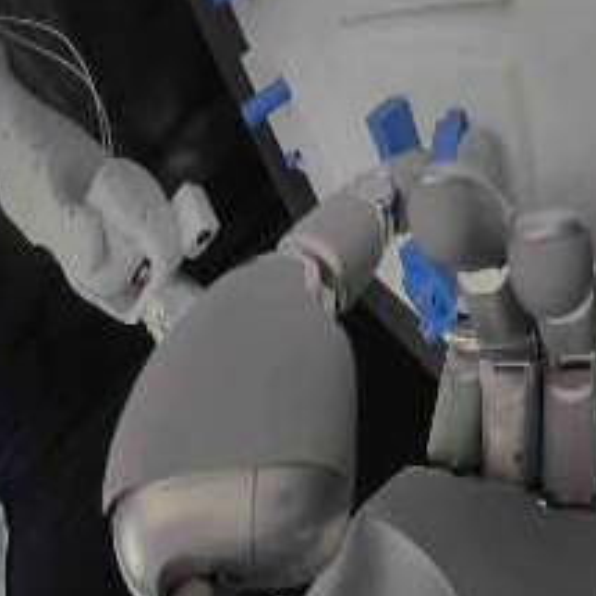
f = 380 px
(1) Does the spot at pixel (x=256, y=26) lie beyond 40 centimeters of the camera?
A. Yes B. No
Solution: B
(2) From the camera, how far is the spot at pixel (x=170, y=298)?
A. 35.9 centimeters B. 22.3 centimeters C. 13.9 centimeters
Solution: A
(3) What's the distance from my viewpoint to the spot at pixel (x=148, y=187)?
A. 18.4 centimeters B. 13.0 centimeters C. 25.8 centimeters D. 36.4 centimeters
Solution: D
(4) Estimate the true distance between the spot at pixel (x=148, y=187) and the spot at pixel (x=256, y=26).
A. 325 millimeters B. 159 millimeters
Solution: B
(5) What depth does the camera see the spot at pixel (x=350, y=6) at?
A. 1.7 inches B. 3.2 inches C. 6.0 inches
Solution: C
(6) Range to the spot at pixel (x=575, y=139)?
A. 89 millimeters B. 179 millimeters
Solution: A
